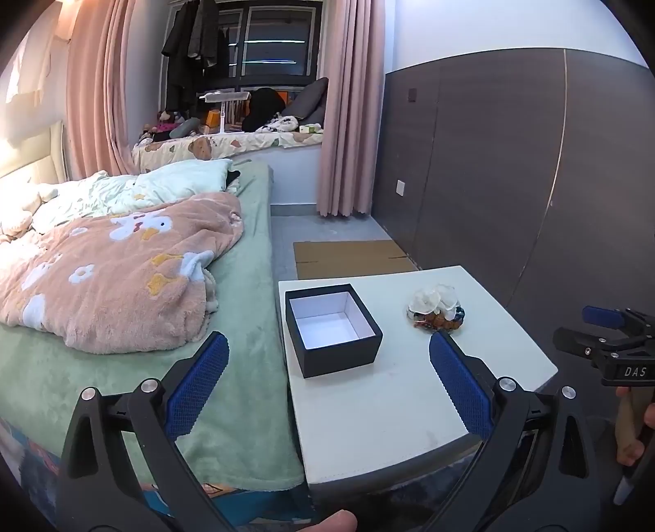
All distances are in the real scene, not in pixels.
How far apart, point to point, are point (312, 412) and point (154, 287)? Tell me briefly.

Best guess: 294 millimetres.

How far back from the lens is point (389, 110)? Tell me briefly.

Roughly 1557 millimetres from the viewpoint.

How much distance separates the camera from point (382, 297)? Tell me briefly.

About 469 millimetres.

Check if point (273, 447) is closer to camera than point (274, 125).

yes

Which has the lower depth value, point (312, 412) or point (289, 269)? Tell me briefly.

Point (312, 412) is nearer.

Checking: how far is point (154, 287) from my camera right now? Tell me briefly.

Depth: 323 millimetres.

